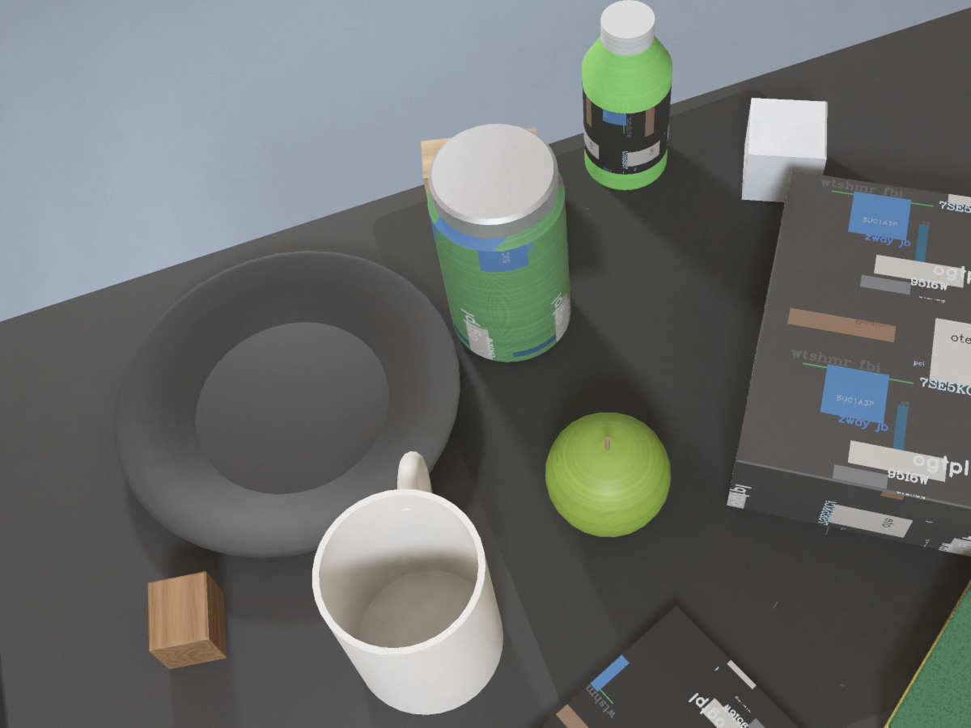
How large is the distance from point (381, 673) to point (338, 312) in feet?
0.814

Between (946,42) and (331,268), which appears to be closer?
(331,268)

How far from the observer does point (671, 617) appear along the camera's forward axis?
1.920 ft

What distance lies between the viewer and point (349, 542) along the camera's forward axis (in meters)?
0.549

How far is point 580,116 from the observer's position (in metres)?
1.907

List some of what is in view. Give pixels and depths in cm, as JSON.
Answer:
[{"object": "block", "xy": [186, 620], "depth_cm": 58.3}, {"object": "mug", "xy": [410, 595], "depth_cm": 61.0}]

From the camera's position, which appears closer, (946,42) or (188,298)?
(188,298)

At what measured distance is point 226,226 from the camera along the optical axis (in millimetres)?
1859

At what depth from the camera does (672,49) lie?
1.965 m

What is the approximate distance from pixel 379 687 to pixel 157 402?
22.7 centimetres

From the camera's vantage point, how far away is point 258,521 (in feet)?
2.069

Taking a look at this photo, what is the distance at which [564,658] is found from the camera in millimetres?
589

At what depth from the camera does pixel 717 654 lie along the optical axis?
0.573m

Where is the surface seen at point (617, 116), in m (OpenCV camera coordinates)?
(0.077, -0.145, 0.682)

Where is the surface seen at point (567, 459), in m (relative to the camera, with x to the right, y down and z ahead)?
(0.041, 0.048, 0.586)

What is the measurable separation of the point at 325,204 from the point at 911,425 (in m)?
1.396

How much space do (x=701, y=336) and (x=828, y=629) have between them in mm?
182

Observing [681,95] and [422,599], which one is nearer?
[422,599]
